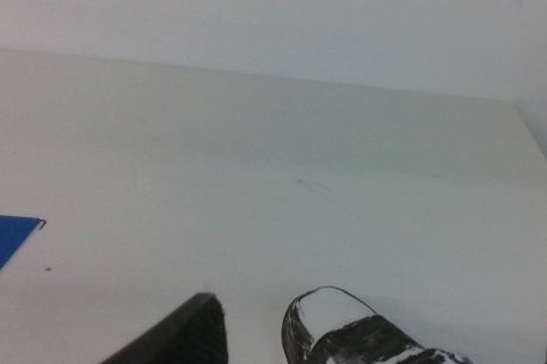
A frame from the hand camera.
Give me the in-plane correction for aiming the gripper at the shoe located at (344, 345). I need it in centimetres.
left by 1.3, down by 7.7
how far in front of the tool tip is the shoe located at (344, 345), along the approach
I need it in centimetres.
10.0
